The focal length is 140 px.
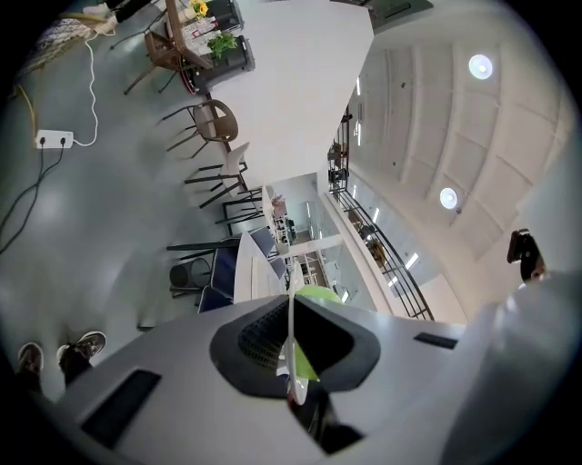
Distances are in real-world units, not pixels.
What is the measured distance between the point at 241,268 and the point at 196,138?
2.16m

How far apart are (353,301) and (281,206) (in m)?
4.07

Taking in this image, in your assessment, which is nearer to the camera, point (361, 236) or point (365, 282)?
point (365, 282)

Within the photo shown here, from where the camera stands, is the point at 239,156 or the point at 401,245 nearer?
the point at 239,156

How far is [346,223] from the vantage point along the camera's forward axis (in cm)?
412.1

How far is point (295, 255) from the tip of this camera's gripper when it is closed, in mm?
3907

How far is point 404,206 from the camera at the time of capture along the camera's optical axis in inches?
163.46

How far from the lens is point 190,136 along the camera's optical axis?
3.388 ft

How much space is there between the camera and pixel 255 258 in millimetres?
848

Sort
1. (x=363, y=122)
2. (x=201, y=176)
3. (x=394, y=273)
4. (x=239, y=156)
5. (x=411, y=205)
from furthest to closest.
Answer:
(x=363, y=122), (x=411, y=205), (x=394, y=273), (x=201, y=176), (x=239, y=156)

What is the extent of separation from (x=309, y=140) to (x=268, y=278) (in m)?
2.96

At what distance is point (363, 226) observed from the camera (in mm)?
4403

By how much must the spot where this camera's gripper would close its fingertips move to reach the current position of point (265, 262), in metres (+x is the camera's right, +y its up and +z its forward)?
(-0.223, -0.239, 1.013)

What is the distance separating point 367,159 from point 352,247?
5502 mm

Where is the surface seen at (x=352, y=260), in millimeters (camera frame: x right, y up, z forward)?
(1673, -897, 3494)

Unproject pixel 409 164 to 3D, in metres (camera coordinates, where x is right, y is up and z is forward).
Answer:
(4.692, 2.470, 4.141)

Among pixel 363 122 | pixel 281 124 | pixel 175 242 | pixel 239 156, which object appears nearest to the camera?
pixel 175 242

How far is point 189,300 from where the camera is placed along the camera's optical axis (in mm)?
968

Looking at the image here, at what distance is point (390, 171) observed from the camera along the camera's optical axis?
5.20 m

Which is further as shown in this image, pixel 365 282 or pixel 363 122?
pixel 363 122

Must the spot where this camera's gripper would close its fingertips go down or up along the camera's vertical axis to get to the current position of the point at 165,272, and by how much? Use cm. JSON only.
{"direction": "down", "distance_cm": 31.0}

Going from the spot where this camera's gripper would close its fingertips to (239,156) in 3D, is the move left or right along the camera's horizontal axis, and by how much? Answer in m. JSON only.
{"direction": "left", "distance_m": 0.538}

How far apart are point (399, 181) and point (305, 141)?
4863mm

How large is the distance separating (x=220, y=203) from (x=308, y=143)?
7.448ft

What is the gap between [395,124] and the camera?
392.6 cm

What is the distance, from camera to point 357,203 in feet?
16.37

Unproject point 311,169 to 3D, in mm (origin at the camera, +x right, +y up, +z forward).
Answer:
(533, 1491, 3356)
